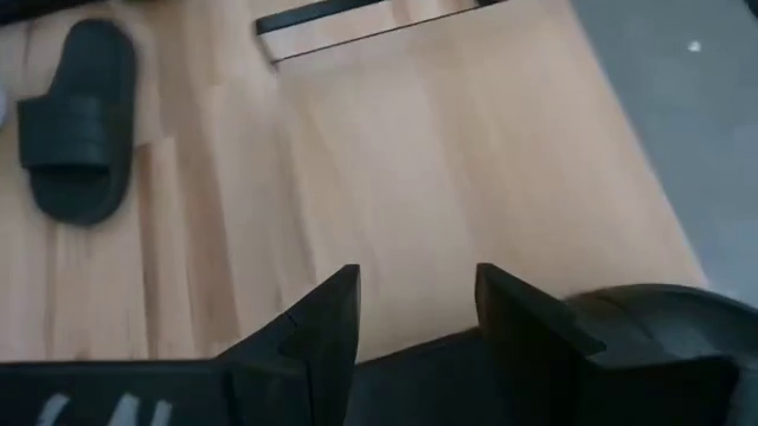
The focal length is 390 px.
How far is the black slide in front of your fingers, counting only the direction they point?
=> 27.3 centimetres
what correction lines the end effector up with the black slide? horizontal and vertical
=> 30.6 centimetres left, 1.1 centimetres up
